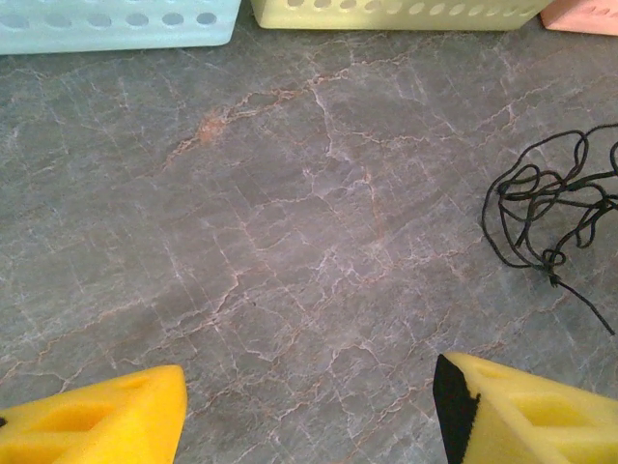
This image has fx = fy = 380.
1. Should the camera pan right to bring the pale blue perforated plastic basket located at x=35, y=26 to the centre of the shot?
(a) yes
(b) no
(b) no
2. Splitting the image down the middle and listing items per half, on which half's list, left or right, does the pale blue perforated plastic basket located at x=35, y=26 appear?
(a) left
(b) right
(a) left
